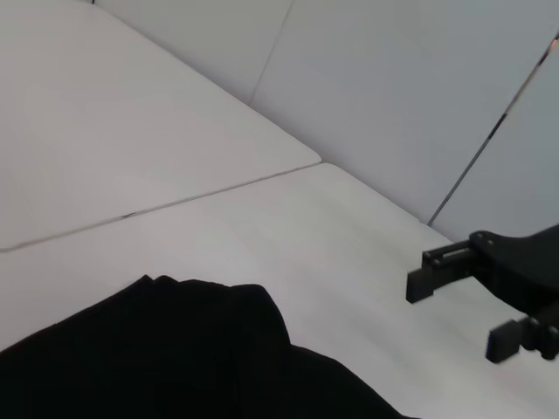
How far from the camera would you say the spot at pixel (x=475, y=154) is? Answer: Relative to the camera, the spot at pixel (x=475, y=154) sits at a depth of 78.4 cm.
Please verify whether the lens is less than 48 cm from the spot at pixel (x=215, y=363). Answer: Yes
In terms of depth, which comes first from the camera: the spot at pixel (x=293, y=133) or the spot at pixel (x=124, y=223)? Answer: For the spot at pixel (x=293, y=133) versus the spot at pixel (x=124, y=223), closer to the camera is the spot at pixel (x=124, y=223).
What is the direct line distance between the spot at pixel (x=318, y=120) and the spot at pixel (x=442, y=52)? Answer: Straight-line distance, the spot at pixel (x=318, y=120) to the spot at pixel (x=442, y=52): 21.8 cm.
How far is the spot at pixel (x=442, y=52) from where the picture was taken? Answer: The picture puts the spot at pixel (x=442, y=52) at a depth of 77.3 cm.
